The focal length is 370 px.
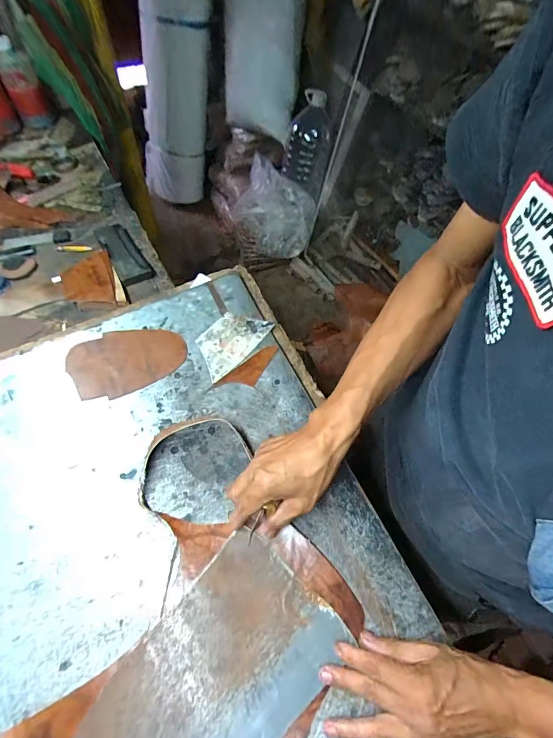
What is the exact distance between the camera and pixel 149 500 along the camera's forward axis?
0.42 m

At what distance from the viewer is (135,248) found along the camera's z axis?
0.67m

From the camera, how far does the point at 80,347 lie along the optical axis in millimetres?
524

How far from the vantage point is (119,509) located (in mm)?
410

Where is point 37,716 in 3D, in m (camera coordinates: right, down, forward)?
(-0.220, 0.319, 0.308)

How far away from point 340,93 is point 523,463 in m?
1.64

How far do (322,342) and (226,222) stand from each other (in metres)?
0.85

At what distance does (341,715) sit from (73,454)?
39.9 cm

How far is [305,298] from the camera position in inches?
72.56

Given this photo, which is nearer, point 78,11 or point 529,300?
point 529,300

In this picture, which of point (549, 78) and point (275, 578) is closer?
point (549, 78)

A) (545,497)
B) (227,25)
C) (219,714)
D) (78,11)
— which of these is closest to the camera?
(545,497)

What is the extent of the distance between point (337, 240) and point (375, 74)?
62.2 centimetres

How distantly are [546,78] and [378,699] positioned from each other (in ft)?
1.48

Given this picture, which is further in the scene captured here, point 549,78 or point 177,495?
point 177,495

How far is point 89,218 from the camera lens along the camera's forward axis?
719mm

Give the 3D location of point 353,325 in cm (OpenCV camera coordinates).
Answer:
(32.9, -17.7, 161.2)

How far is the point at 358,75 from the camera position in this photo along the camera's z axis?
4.547 feet

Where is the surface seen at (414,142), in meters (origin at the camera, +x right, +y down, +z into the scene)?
(0.509, -0.832, 1.445)

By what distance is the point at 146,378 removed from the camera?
1.639 ft

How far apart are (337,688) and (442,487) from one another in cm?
21.7

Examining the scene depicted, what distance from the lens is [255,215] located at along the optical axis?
67.58 inches

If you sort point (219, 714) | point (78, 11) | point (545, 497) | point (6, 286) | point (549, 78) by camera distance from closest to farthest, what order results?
point (549, 78)
point (545, 497)
point (219, 714)
point (6, 286)
point (78, 11)
